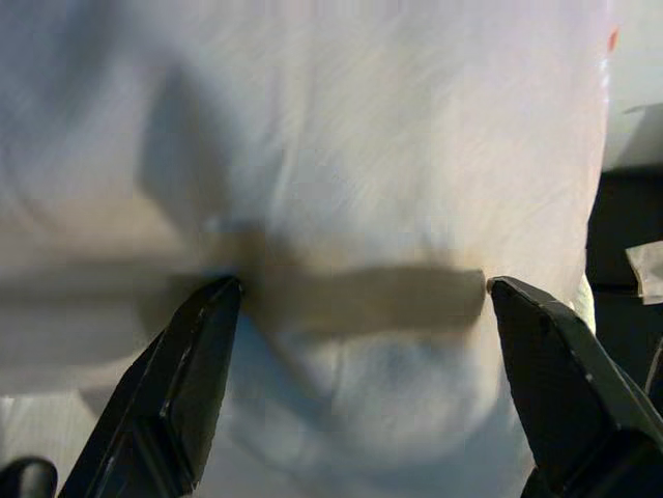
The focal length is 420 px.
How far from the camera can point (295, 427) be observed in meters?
0.114

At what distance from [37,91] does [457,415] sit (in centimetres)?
12.2

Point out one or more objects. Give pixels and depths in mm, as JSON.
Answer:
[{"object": "pale cloth", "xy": [342, 208], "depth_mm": 91}]

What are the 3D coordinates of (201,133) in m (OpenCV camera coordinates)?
(-0.024, -0.021, 0.078)

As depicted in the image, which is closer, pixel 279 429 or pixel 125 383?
pixel 125 383

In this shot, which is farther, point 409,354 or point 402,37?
point 409,354

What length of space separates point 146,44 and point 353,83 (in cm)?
3.8

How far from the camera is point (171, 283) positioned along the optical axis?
3.77 inches

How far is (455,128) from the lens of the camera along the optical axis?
0.097m

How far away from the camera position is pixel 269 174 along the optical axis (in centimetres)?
8.4

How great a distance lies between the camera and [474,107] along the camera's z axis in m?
0.100

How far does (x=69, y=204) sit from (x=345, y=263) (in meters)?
0.057

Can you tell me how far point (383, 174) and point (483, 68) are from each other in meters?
0.036

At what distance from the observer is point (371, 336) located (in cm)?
10.9

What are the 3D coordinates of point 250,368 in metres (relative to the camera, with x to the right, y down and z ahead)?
(-0.021, 0.031, 0.108)

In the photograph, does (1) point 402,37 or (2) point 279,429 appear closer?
(1) point 402,37

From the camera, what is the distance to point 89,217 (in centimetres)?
8.0

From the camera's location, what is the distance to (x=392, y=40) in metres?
0.085
